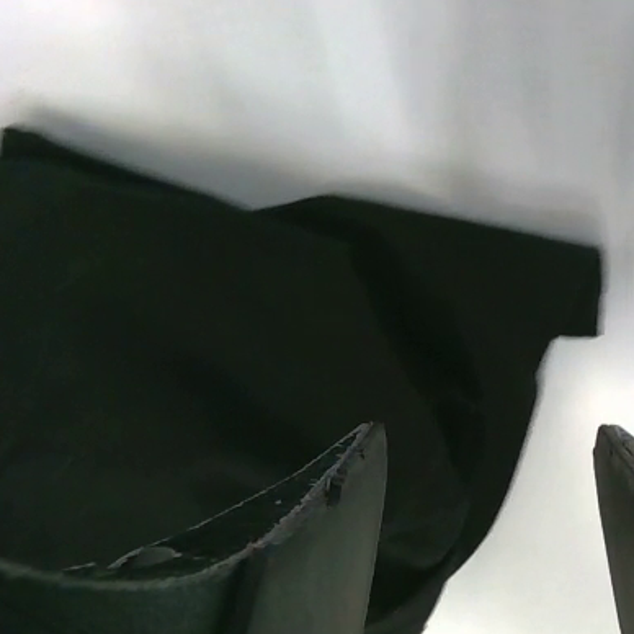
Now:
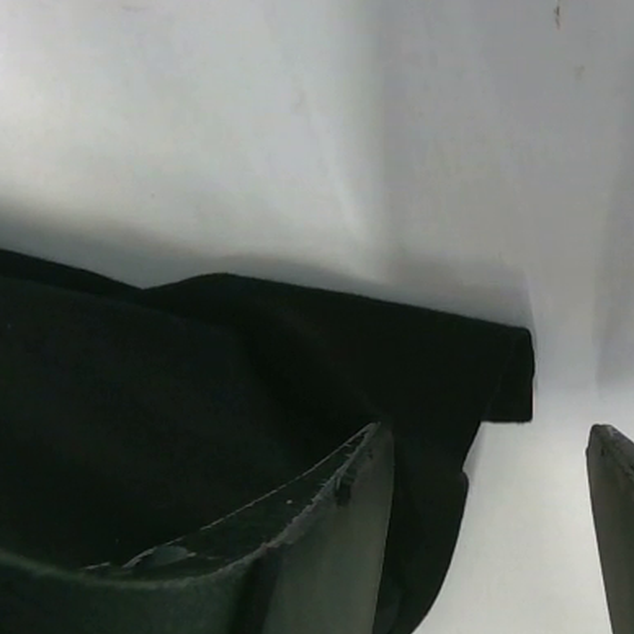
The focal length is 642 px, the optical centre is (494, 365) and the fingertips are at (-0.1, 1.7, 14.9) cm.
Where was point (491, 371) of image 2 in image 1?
[561, 292]
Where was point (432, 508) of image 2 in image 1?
[499, 423]
